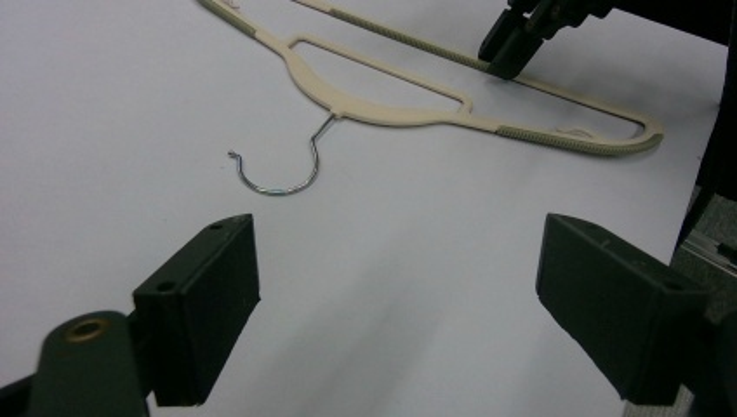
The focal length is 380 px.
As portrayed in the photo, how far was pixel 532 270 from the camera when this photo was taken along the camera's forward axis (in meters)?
0.204

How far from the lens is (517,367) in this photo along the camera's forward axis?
172 mm

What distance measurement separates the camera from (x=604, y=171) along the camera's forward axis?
0.839 feet

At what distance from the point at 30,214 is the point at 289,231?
130mm

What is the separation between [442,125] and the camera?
0.872 ft

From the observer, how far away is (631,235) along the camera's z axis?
225 millimetres

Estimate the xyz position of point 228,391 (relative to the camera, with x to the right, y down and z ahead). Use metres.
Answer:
(-0.057, 0.074, 0.152)

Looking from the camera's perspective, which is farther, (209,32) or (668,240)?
(209,32)

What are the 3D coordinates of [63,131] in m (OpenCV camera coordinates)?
(-0.183, -0.047, 0.225)

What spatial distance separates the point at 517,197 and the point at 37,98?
0.310m

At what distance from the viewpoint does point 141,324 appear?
0.067 metres

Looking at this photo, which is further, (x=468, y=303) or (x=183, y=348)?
(x=468, y=303)

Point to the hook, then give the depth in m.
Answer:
(277, 191), 0.213 m

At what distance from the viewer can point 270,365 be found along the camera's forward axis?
16.0 centimetres

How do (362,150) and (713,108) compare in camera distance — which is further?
(713,108)

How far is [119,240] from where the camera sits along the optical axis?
186mm

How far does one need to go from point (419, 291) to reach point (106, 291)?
0.146 metres

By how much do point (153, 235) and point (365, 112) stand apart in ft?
0.496
